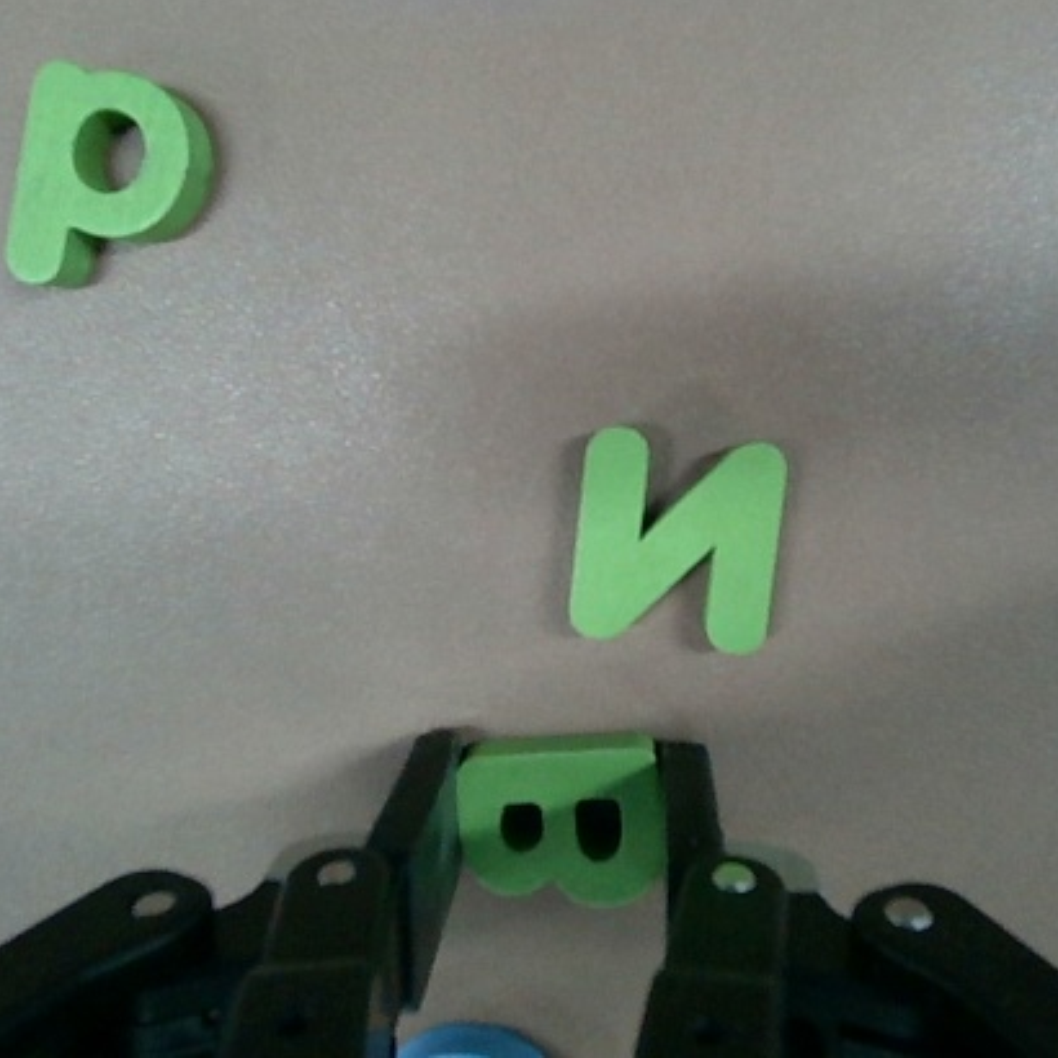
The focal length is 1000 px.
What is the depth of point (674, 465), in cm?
15.5
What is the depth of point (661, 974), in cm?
9.6
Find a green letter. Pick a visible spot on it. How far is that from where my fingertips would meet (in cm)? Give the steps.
Where the fingertips would meet: pixel (559, 827), depth ~ 16.4 cm
Green letter: pixel (556, 816), depth ~ 15.0 cm
Forward = object depth - fingertip depth = 15.0 - 16.4 = -1.4 cm
Right of the fingertips ~ 0.0 cm
Down from the fingertips ~ -0.7 cm
Total distance = sqrt(forward**2 + right**2 + down**2) = sqrt((-1.4)**2 + 0.0**2 + (-0.7)**2) = 1.6 cm
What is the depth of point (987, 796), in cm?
15.9
